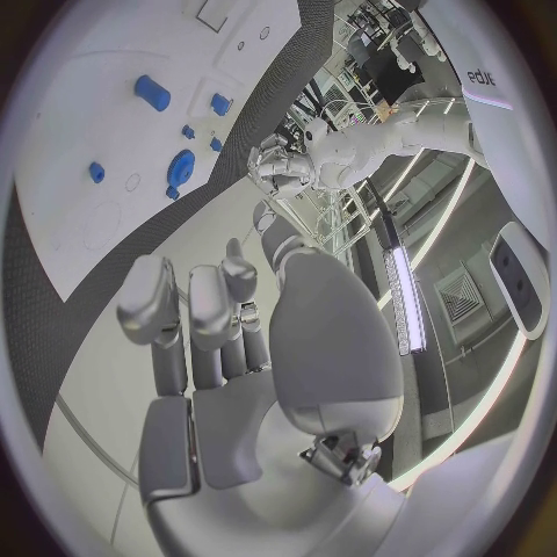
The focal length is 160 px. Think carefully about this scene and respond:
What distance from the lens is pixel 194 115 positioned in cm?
16.6

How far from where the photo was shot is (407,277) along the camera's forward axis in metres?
0.49

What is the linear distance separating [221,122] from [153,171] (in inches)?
6.24

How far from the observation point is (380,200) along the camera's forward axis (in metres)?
0.60

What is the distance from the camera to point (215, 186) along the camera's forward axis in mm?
484

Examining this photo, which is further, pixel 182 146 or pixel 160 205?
pixel 160 205

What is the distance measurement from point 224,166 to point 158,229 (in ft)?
0.86

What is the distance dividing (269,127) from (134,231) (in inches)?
22.29

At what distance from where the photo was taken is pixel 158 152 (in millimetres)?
161

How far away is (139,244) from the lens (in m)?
0.26

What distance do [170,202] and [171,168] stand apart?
0.09 m

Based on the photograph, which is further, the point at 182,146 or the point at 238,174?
the point at 238,174

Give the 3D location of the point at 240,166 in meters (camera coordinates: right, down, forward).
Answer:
(-0.133, -0.373, 0.578)

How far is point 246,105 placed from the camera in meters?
0.27

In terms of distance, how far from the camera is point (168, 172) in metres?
0.21

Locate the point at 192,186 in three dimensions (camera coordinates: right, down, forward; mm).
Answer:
(-198, -182, 328)

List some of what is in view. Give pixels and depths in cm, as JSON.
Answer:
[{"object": "disc", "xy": [180, 168], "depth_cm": 21.9}]

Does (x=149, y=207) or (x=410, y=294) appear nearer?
(x=149, y=207)
